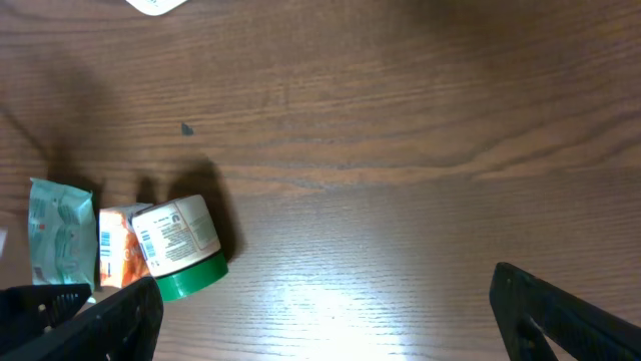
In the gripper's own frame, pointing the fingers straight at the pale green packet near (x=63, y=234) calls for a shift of 27.4 centimetres left and 12.6 centimetres down.
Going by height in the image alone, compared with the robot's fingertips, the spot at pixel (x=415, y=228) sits higher.
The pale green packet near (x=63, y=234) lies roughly 37.1 centimetres from the fingertips.
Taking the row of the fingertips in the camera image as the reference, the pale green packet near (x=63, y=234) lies above it.
